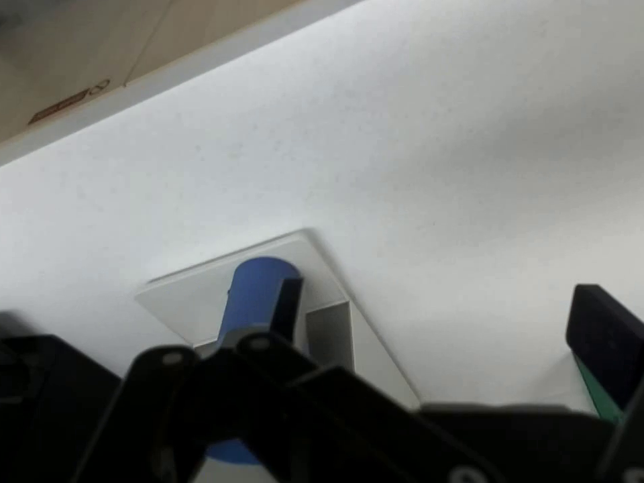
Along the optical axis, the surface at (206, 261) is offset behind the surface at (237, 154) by 8.1 cm.
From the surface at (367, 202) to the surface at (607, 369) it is 29.4 cm.
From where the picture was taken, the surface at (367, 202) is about 41.7 cm away.
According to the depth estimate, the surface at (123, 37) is 50.6 cm from the camera.
